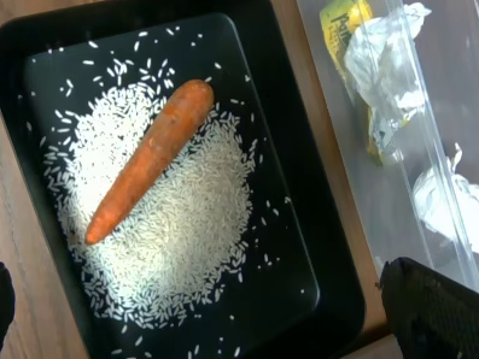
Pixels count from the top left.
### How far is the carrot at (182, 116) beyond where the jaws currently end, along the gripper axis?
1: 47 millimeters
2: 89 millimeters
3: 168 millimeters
3

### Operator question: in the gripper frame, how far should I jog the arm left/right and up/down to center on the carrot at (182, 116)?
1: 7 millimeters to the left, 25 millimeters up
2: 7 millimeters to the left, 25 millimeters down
2

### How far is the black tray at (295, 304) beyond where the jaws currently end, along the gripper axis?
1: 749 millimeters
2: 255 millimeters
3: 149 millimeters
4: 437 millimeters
3

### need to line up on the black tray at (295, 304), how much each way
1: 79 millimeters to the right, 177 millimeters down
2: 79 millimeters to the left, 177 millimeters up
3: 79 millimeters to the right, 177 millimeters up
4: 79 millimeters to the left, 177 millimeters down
1

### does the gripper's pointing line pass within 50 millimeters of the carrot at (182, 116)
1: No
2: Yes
2

